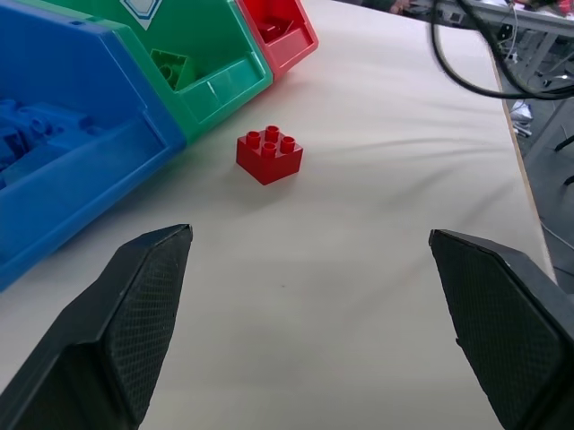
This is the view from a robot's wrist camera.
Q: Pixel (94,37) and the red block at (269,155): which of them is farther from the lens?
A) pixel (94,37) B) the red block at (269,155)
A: B
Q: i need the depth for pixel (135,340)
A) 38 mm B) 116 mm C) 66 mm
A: C
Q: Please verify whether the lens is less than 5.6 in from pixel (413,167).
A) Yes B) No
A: B
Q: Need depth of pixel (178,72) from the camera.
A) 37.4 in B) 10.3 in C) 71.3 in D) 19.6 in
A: B
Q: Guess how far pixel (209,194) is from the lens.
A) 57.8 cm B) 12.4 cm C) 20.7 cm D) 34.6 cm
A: C
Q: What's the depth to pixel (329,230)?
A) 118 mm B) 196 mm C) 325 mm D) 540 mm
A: B
